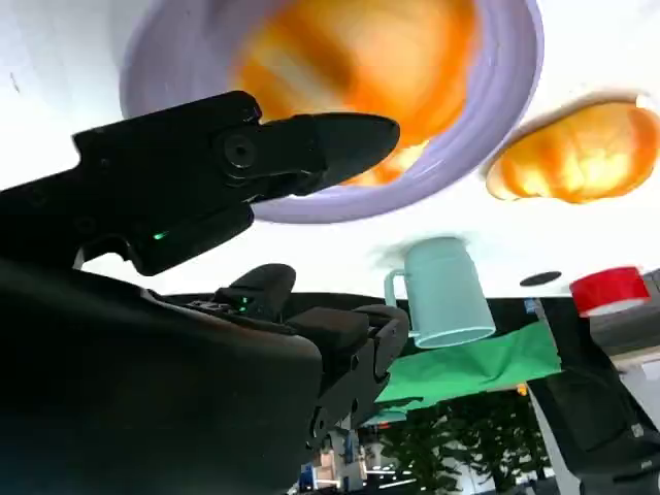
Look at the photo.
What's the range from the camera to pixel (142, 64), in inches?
About 7.1 inches.
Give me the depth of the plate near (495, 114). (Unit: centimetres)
Close to 22.5 centimetres.
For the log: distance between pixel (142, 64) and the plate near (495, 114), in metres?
About 0.183 metres apart.
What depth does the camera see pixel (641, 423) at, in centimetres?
111.7 centimetres or so.
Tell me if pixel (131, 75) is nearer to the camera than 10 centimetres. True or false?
False.
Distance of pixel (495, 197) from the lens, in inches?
Pixel (495, 197) sits about 12.6 inches away.
